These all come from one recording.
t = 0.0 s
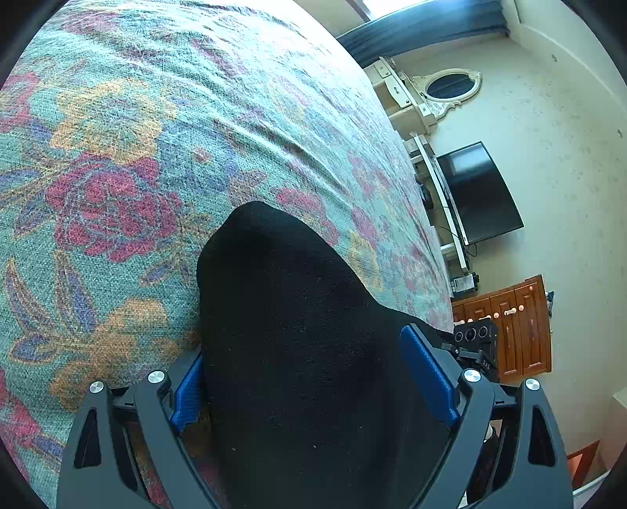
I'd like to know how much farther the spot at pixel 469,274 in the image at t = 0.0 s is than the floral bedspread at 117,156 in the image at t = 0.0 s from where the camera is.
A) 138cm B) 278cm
A) 138cm
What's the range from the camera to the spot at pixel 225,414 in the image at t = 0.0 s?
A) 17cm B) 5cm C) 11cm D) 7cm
D) 7cm
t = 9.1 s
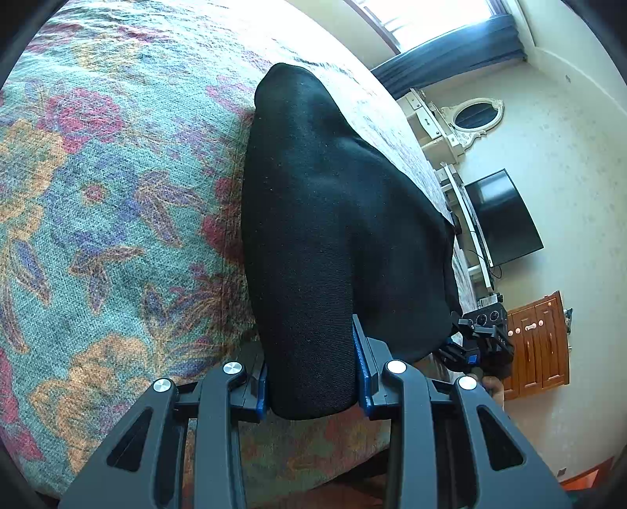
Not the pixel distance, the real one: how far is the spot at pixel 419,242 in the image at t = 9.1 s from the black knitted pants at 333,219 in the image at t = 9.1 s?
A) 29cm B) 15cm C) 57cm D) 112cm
B) 15cm
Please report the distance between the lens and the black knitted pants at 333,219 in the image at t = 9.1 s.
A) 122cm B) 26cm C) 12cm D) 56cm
C) 12cm
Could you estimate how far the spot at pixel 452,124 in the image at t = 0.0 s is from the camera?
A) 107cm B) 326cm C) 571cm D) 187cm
D) 187cm
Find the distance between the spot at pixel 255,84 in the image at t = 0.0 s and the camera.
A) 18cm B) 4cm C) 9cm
A) 18cm
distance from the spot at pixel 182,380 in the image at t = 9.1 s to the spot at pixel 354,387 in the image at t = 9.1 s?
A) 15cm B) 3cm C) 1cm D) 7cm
D) 7cm
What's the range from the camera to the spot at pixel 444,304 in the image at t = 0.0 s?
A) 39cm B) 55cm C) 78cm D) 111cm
B) 55cm
